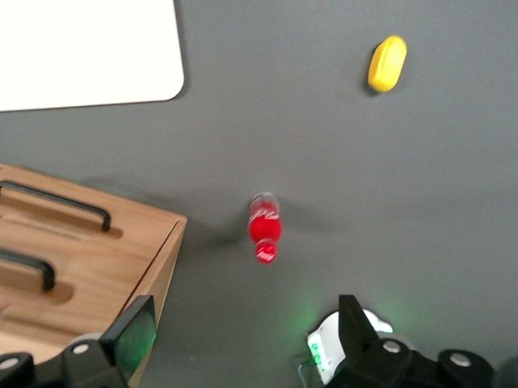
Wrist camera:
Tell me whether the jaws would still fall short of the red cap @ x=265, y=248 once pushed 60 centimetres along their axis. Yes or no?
No

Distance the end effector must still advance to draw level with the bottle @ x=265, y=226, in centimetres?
31.1 centimetres forward.

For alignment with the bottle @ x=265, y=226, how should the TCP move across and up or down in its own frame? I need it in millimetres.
To center the bottle @ x=265, y=226 on the tool axis, the gripper moves 11 millimetres to the right and 35 millimetres down.

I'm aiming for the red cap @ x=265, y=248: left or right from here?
My answer: right.

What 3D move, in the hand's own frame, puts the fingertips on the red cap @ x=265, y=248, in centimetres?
Move the gripper 1.1 centimetres to the right, 5.4 centimetres down and 26.2 centimetres forward.

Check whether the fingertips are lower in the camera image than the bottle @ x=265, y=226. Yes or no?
Yes.

